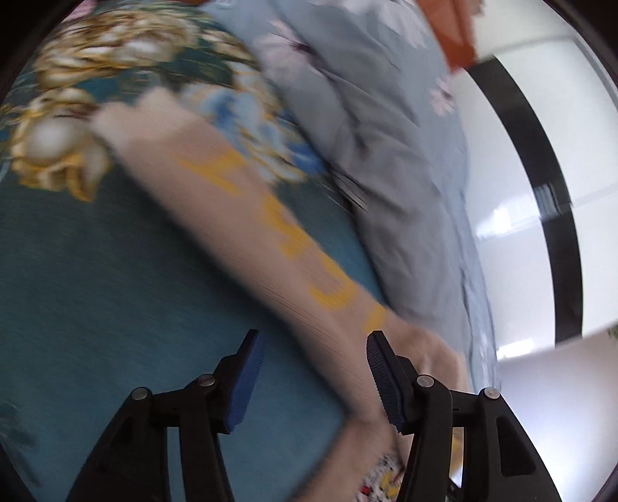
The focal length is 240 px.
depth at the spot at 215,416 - 5.9 cm
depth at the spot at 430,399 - 6.1 cm
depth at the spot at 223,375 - 7.7 cm
